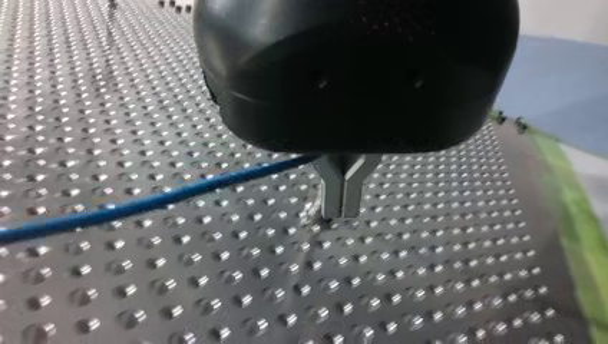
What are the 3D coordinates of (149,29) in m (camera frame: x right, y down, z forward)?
(-0.188, -0.185, 0.519)

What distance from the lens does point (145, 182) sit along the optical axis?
23.4cm

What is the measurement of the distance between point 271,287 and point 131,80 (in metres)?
0.255

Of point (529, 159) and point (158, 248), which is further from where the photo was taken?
point (529, 159)

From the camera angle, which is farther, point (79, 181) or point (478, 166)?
point (478, 166)

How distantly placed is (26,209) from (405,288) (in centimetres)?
17.7

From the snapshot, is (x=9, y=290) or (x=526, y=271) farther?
(x=526, y=271)

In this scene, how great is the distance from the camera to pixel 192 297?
0.172 m

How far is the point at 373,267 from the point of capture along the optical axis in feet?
0.728

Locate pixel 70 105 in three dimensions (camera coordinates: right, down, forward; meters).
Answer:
(-0.158, -0.053, 0.291)

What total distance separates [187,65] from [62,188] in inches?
10.15

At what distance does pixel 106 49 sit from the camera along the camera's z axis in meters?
0.414

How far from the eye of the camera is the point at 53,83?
31.4cm

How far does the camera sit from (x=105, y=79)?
0.347 metres

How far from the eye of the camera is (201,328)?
16.0 cm

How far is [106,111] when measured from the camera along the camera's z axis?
29.9 cm

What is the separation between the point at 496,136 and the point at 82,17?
49.5 cm

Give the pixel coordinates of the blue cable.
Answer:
(151,205)
